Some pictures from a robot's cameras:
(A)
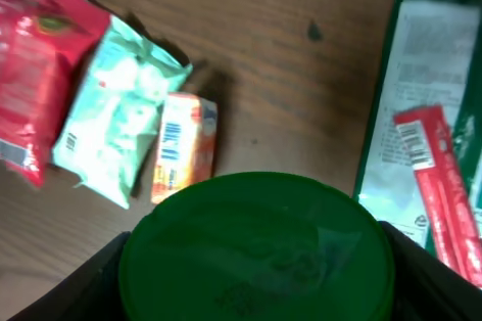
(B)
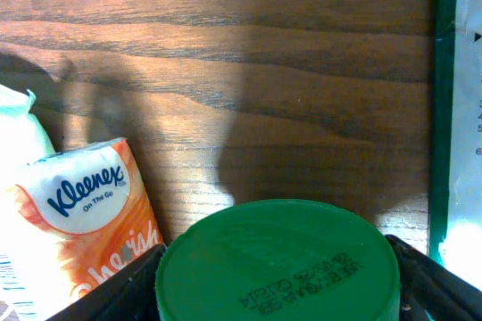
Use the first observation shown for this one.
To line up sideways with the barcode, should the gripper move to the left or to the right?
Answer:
Right
